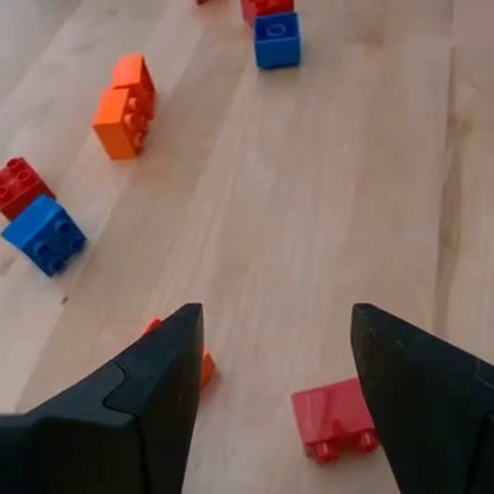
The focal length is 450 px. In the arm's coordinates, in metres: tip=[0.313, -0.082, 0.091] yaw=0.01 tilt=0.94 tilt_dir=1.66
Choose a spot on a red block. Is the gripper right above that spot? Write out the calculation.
Red block: pixel (336, 420)
Where the gripper would land: (281, 424)
Error right in the picture: about 0.021 m
Error up in the picture: about -0.006 m
Picture right, in the arm's axes = (cos(yaw), sin(yaw)) = (cos(0.01), sin(0.01)) = (1.000, 0.010)
Picture up, in the arm's axes = (-sin(yaw), cos(yaw)) = (-0.010, 1.000)
Move = error right * picture right + error up * picture up = 0.021 * (1.000, 0.010) + (-0.006) * (-0.010, 1.000) = (0.021, -0.006) m
Goal = tip + move = (0.313, -0.082) + (0.021, -0.006) = (0.334, -0.088) m
Length of the move = sqrt(0.021^2 + (-0.006)^2) = 0.022 m
Lined up (within 0.02 m)? 0.022 >= 0.02, so no
